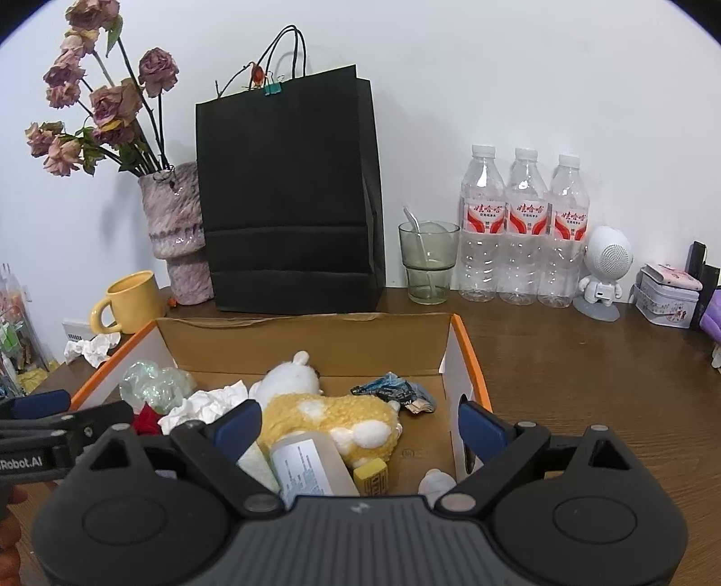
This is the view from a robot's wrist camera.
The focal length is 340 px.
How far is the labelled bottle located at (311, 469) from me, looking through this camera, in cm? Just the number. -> 16.8
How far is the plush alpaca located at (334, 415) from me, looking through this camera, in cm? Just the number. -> 22.1
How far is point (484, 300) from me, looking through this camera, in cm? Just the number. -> 47.9
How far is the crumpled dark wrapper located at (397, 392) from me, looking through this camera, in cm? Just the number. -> 25.6
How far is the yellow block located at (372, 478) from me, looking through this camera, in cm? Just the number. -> 20.3
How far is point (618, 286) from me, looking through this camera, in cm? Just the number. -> 40.5
